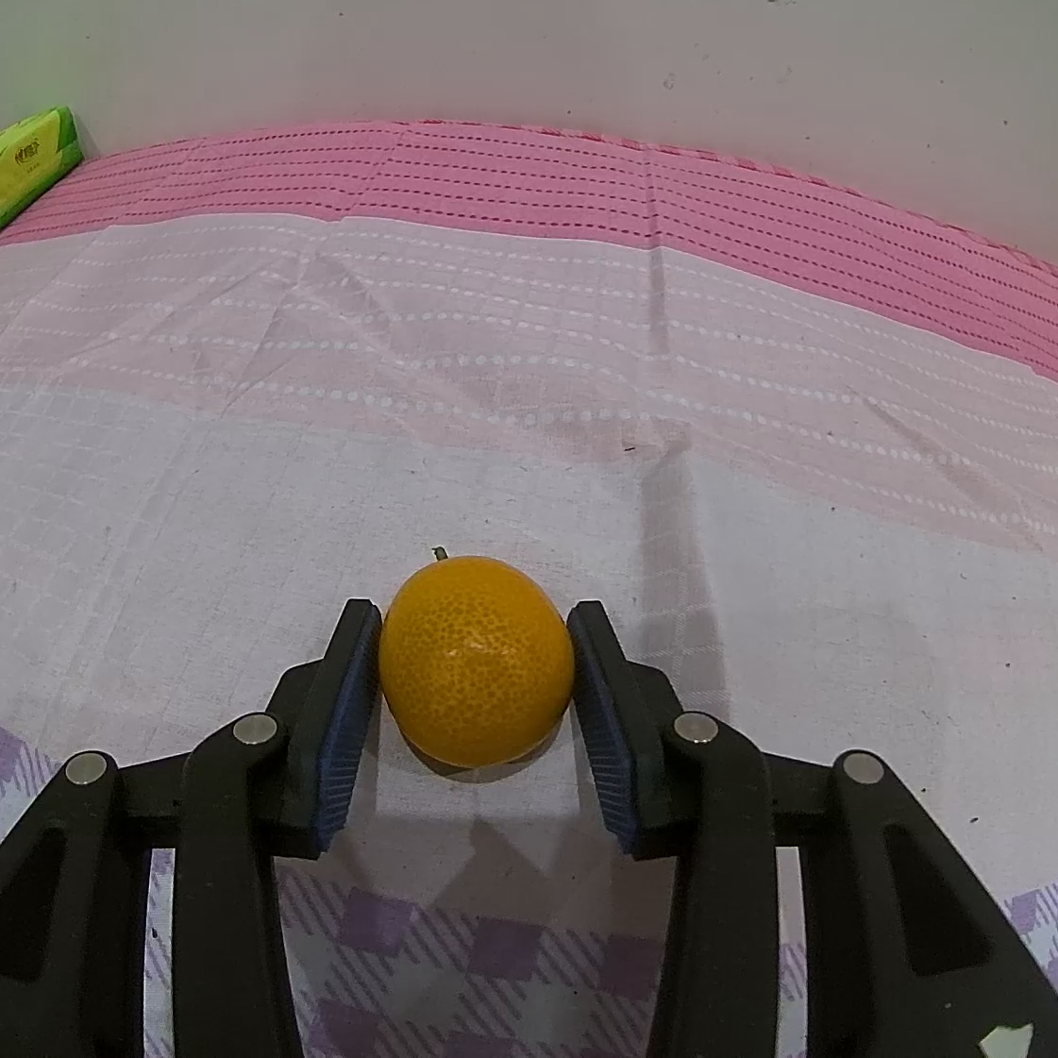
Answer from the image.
(1) Tell me the width of the bumpy round orange fruit seen at 478,667 in the real world. Use inches.
Solution: 1.3 inches
(2) What distance is there between the green tissue pack seen at 22,152 and the bumpy round orange fruit seen at 478,667, in inches?
Solution: 19.5 inches
